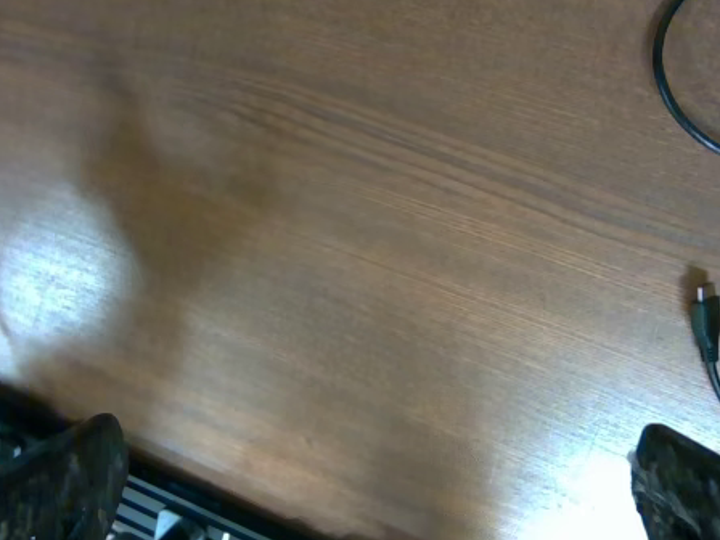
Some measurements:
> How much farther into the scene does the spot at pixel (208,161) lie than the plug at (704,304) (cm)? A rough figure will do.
about 9 cm
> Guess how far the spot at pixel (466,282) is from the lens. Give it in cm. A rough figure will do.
about 38 cm
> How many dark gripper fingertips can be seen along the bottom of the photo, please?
There are two dark gripper fingertips, one at the bottom left and one at the bottom right.
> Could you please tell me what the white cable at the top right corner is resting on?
The cable at the top right is actually black, and it is resting on a brown wood-grain surface.
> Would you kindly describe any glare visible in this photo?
There are bright reflections on the shiny surface at the left side and near the bottom right.
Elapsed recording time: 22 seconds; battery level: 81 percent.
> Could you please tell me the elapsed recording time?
The elapsed recording time is 22 seconds.
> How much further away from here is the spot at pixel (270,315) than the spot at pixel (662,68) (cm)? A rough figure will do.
about 12 cm
